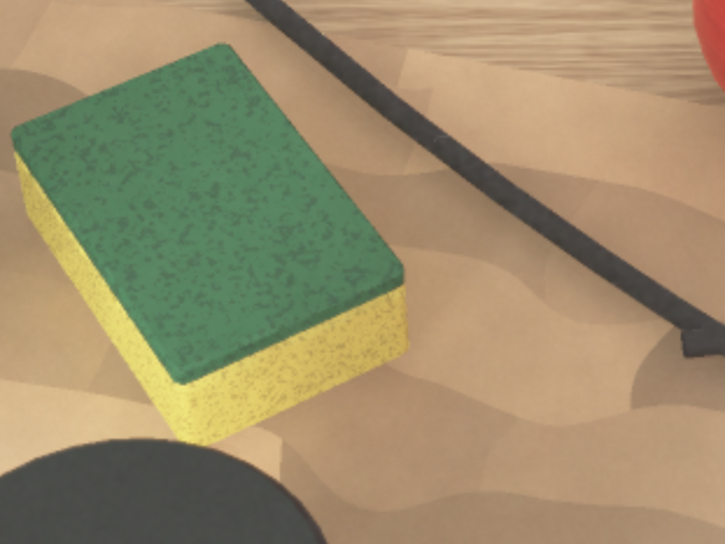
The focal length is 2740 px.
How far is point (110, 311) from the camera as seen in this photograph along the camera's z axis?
64.1 centimetres

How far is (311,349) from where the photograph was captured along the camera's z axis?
62.6 centimetres

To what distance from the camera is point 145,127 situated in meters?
0.660

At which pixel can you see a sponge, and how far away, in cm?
(210, 243), 63.3 cm

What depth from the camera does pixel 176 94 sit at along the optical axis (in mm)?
667

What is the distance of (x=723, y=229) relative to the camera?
669 millimetres

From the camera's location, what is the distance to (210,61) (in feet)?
2.212
